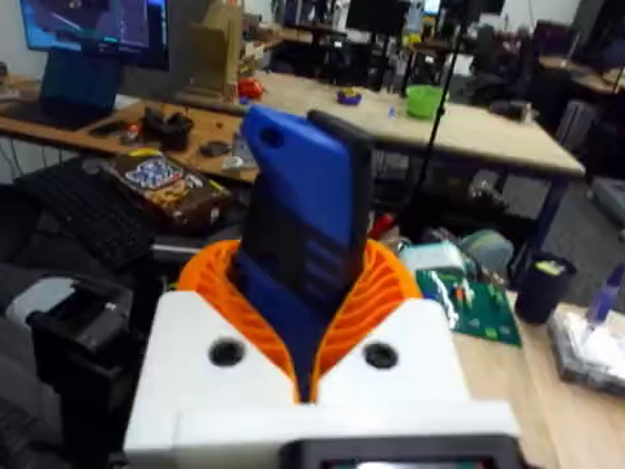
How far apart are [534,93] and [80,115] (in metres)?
5.62

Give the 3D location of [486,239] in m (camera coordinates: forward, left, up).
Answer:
(1.152, -0.411, -0.010)

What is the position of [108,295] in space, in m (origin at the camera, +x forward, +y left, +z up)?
(0.391, 0.170, -0.051)

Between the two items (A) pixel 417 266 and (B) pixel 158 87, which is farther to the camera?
(B) pixel 158 87

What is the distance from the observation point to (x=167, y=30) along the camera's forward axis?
1757 mm

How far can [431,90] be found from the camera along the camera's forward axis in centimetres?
259.3

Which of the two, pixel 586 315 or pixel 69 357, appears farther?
pixel 586 315

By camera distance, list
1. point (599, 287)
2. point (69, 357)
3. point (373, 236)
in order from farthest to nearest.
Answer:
point (599, 287)
point (373, 236)
point (69, 357)

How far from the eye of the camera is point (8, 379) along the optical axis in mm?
395

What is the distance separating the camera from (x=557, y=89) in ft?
18.50

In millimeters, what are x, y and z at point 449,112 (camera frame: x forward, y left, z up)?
(2776, -788, 703)

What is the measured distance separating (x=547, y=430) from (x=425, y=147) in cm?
167.5

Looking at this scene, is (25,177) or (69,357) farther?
(25,177)

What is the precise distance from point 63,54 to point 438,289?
1721 millimetres

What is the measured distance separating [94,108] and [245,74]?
105.4cm

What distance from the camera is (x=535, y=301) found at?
2.639ft

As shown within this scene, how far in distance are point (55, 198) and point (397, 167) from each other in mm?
2527

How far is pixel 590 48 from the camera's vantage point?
6054 mm

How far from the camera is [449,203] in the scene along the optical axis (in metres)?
2.45

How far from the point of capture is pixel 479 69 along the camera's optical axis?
661.6cm

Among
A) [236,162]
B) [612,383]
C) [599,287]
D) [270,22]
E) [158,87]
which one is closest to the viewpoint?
[612,383]

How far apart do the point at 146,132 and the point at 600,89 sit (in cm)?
492.3

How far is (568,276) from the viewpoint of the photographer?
78.0 centimetres
